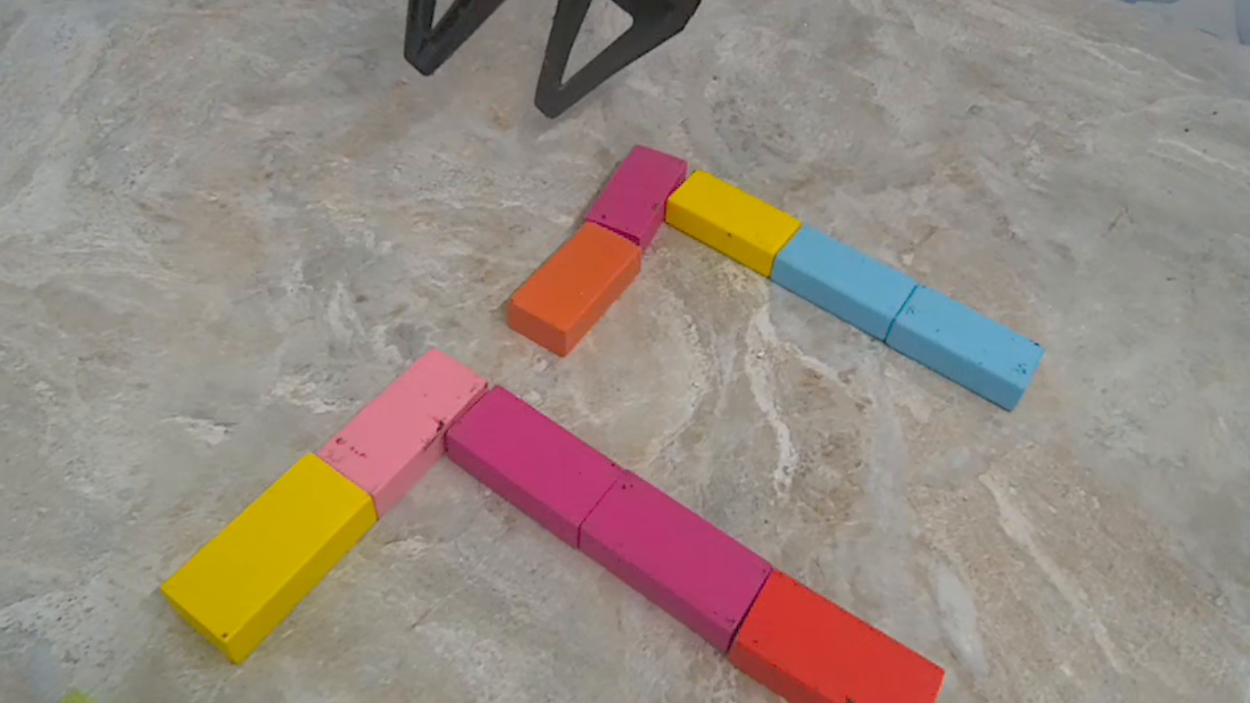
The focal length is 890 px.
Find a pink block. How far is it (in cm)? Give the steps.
Pixel: (387, 448)
Endpoints: (354, 482), (466, 369)
Apparent span = √((466 - 354)² + (482 - 369)²) = 159 px
Actual span ≈ 5.6 cm
Distance from the camera = focal length × actual span / apparent span = 890 × 5.6 / 159 = 31.3 cm
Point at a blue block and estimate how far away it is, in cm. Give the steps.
Pixel: (944, 333)
Endpoints: (900, 312), (1030, 381)
Apparent span = √((1030 - 900)² + (381 - 312)²) = 147 px
Actual span ≈ 5.7 cm
Distance from the camera = focal length × actual span / apparent span = 890 × 5.7 / 147 = 34.5 cm
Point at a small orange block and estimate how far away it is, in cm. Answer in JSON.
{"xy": [590, 272], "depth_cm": 37.9}
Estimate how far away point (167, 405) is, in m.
0.34
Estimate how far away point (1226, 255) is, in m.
0.44
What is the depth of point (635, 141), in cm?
46.5
